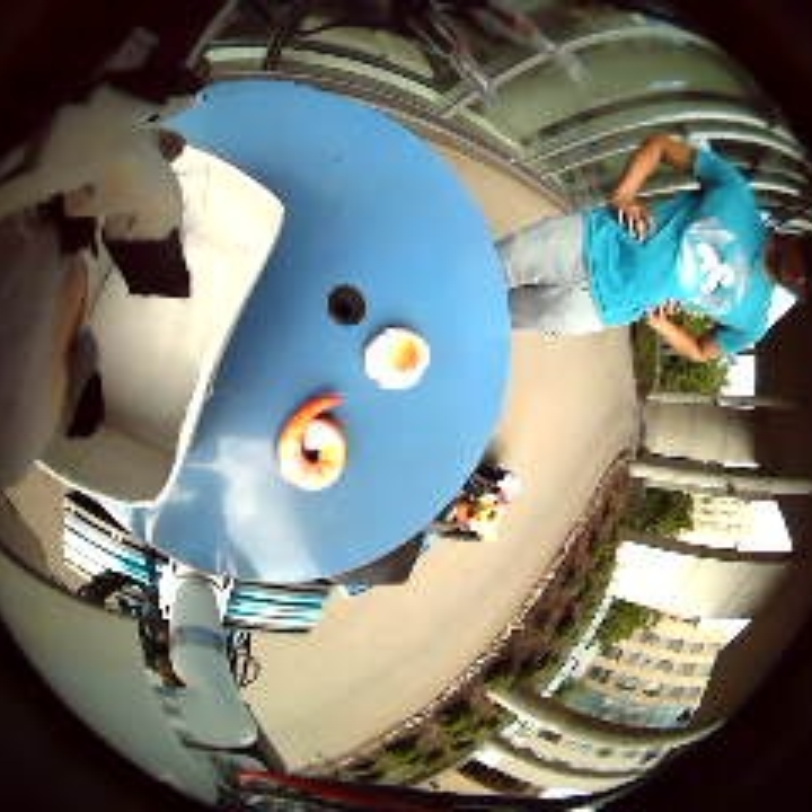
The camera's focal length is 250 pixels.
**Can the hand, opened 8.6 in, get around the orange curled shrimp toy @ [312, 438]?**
yes

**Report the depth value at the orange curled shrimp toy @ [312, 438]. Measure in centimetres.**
It's 37.0 cm away.

